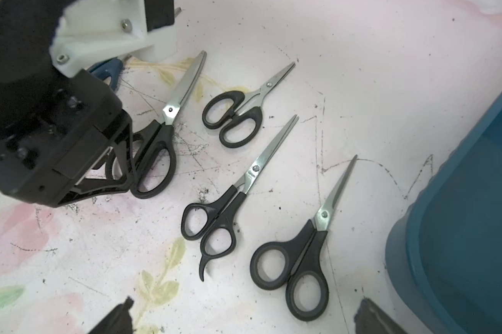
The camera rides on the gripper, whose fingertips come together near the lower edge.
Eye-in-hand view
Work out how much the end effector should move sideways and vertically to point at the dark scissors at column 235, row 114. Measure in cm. 0.8 cm to the left; 1.7 cm up
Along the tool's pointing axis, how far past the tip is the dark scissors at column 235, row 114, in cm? 19.3 cm
